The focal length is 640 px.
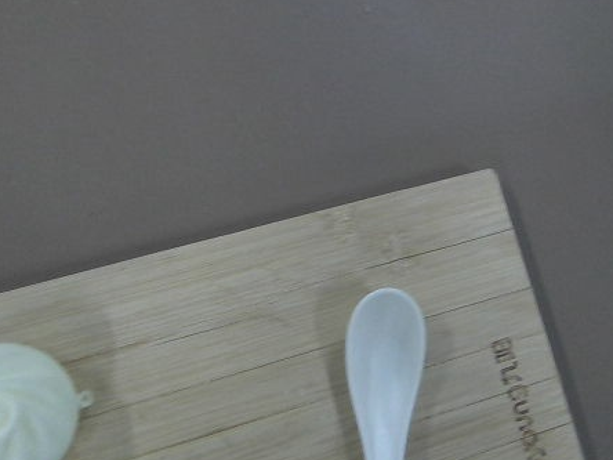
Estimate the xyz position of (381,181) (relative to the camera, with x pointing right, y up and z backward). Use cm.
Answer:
(4.0, 2.5, -33.6)

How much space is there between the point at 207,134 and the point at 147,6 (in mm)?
77

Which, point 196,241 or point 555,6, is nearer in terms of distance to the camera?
point 196,241

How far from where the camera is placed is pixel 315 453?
294 millimetres

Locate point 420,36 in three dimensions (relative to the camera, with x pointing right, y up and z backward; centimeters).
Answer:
(6.3, 10.8, -35.3)

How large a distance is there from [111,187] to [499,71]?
21.7 cm

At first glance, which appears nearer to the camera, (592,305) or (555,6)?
(592,305)

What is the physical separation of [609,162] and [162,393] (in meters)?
0.264

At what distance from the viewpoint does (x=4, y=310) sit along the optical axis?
0.961 ft

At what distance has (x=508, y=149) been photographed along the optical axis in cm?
34.5

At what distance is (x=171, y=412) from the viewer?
292 millimetres

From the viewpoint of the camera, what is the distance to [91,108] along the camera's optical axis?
0.330 m

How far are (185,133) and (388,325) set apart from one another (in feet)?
0.464

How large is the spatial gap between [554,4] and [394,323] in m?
0.214

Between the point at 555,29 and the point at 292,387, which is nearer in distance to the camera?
the point at 292,387

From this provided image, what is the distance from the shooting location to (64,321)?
0.295 meters

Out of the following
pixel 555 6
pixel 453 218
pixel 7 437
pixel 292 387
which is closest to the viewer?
pixel 7 437

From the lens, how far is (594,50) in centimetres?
36.0

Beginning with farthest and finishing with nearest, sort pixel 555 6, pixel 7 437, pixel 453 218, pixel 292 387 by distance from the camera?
pixel 555 6 > pixel 453 218 > pixel 292 387 > pixel 7 437

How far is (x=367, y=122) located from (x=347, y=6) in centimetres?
6.8

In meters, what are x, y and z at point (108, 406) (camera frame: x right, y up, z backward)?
(-0.087, -0.078, -0.290)

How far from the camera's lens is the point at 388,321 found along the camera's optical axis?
0.966 ft

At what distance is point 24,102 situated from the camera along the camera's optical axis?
32.7 centimetres
